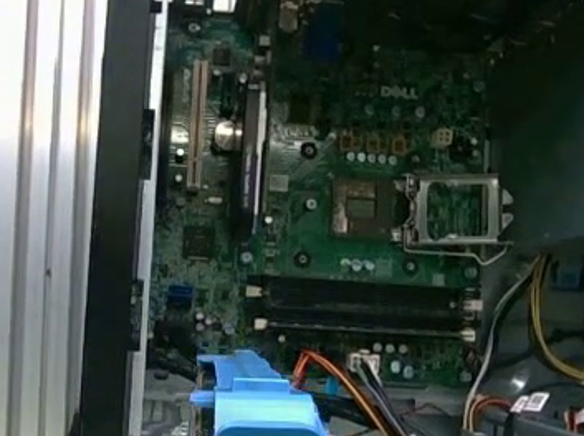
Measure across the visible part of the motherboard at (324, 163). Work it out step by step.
True span ~ 21.0 cm
Edges: (312, 349), (332, 41)
Span in the image = sqrt((332 - 312)**2 + (349 - 41)**2) = 309 px
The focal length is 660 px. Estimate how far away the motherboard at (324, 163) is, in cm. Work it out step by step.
Distance = focal length * true span / span in the image = 660 * 21.0 / 309 = 44.9 cm
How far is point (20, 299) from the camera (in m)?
0.456
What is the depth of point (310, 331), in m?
0.436
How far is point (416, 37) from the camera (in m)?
0.389
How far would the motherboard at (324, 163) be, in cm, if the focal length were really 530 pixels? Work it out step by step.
Distance = focal length * true span / span in the image = 530 * 21.0 / 309 = 36.0 cm
